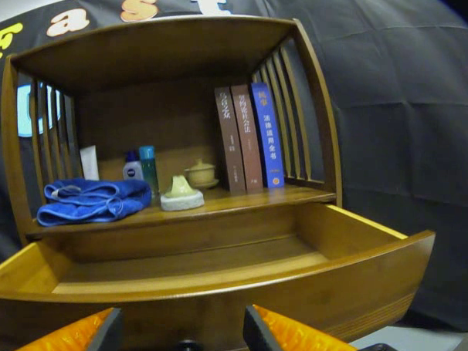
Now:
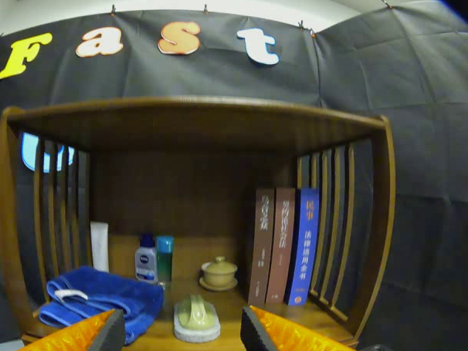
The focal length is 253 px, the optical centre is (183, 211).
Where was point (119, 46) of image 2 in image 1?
[86, 22]
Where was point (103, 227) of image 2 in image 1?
[91, 149]
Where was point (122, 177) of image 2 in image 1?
[103, 112]
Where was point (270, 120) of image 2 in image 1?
[205, 29]
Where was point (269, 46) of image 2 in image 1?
[221, 5]
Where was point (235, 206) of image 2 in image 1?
[204, 120]
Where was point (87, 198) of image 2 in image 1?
[75, 133]
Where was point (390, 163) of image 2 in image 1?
[309, 43]
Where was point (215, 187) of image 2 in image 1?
[184, 107]
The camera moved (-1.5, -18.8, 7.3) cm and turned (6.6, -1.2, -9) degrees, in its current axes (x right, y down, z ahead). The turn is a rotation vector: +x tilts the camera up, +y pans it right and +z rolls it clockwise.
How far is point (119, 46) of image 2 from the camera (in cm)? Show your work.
Match in image 1: (86, 22)
Lens distortion: too large to triangulate
Depth: about 94.4 cm
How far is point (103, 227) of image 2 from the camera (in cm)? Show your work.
Match in image 1: (91, 149)
Lens distortion: too large to triangulate
Depth: about 56.8 cm
